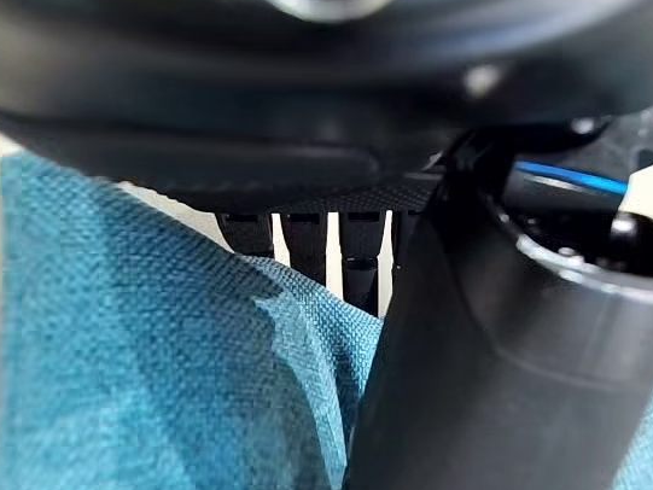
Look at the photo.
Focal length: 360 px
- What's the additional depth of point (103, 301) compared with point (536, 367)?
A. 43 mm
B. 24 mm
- B. 24 mm
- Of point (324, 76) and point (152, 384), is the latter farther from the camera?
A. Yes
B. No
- A. Yes
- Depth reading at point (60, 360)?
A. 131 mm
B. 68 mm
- B. 68 mm
